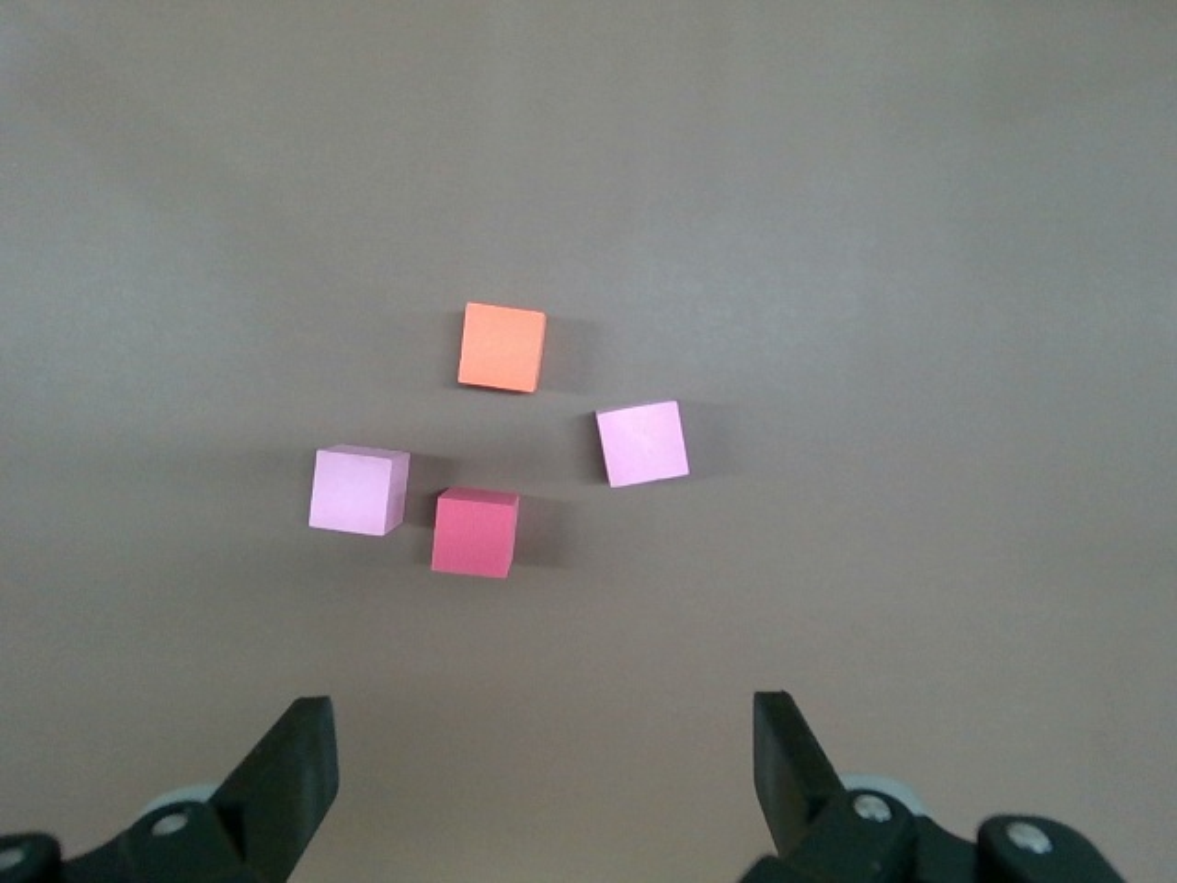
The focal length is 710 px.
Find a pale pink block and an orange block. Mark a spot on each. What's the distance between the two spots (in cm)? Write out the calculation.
Pale pink block: pixel (644, 446), depth ≈ 55.2 cm
Orange block: pixel (501, 335), depth ≈ 54.4 cm
Offset across the image ≈ 13.8 cm
Depth offset = 55.2 - 54.4 = 0.8 cm
Total distance = √(offset across the image² + depth offset²) = √(13.8² + 0.8²) = 13.8 cm
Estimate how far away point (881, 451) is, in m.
0.614
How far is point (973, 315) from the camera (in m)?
0.601
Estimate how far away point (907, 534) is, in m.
0.622
